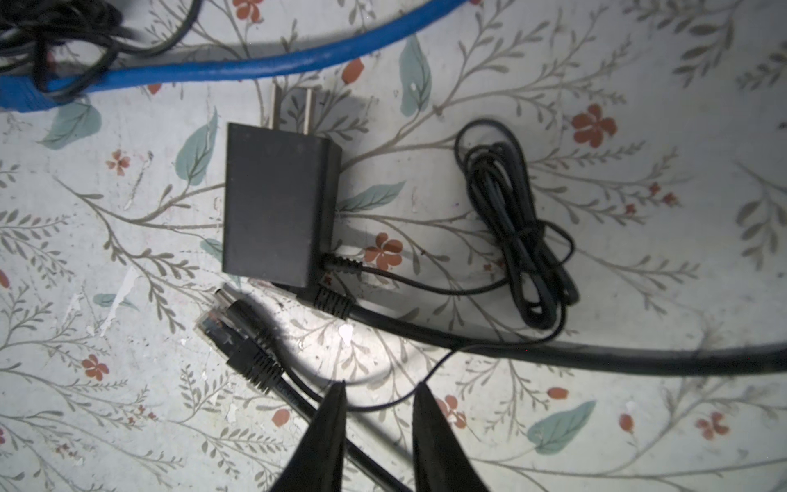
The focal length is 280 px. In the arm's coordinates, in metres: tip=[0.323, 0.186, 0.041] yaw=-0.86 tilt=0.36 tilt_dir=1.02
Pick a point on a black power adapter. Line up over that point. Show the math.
Black power adapter: at (277, 203)
Going straight down, the gripper lands at: (384, 349)
Gap right in the image ≈ -0.033 m
Gap up in the image ≈ 0.061 m
Image right, in the arm's axes = (cos(yaw), sin(yaw)) = (cos(-0.86), sin(-0.86)) = (0.652, -0.758)
Image up, in the arm's axes = (-sin(yaw), cos(yaw)) = (0.758, 0.652)
Move = gap right × image right + gap up × image up = -0.033 × (0.652, -0.758) + 0.061 × (0.758, 0.652) = (0.025, 0.065) m
Goal = tip + move = (0.323, 0.186) + (0.025, 0.065) = (0.348, 0.251) m
Distance to move = √(0.025² + 0.065²) = 0.070 m
Lined up to begin with (within 0.02 m)? 0.070 ≥ 0.02, so no
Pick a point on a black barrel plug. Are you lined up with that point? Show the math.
Black barrel plug: at (238, 308)
Going straight down, the gripper lands at: (384, 349)
Gap right in the image ≈ -0.065 m
Gap up in the image ≈ 0.018 m
Image right, in the arm's axes = (cos(yaw), sin(yaw)) = (cos(-0.86), sin(-0.86)) = (0.652, -0.758)
Image up, in the arm's axes = (-sin(yaw), cos(yaw)) = (0.758, 0.652)
Move = gap right × image right + gap up × image up = -0.065 × (0.652, -0.758) + 0.018 × (0.758, 0.652) = (-0.029, 0.061) m
Goal = tip + move = (0.323, 0.186) + (-0.029, 0.061) = (0.294, 0.247) m
Distance to move = √((-0.029)² + 0.061²) = 0.068 m
Lined up (within 0.02 m)? 0.068 ≥ 0.02, so no
